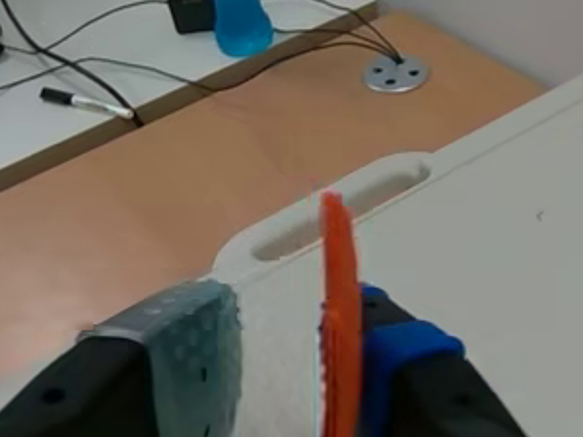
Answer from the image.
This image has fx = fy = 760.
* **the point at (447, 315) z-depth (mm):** 326
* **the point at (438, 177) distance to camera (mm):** 388
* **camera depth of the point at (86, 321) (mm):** 666
